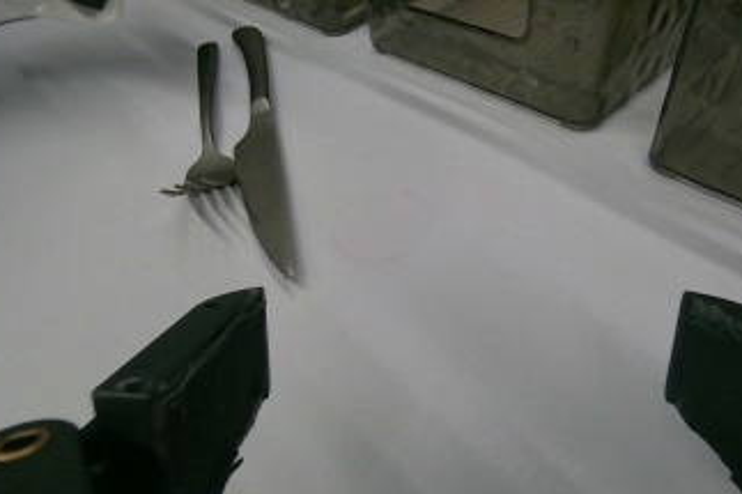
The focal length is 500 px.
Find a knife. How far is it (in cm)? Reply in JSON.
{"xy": [258, 148], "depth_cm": 23.1}
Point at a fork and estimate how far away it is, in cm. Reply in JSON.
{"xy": [210, 175], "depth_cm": 22.2}
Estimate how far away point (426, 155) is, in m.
0.219
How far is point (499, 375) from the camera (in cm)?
14.7
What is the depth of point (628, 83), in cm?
22.1
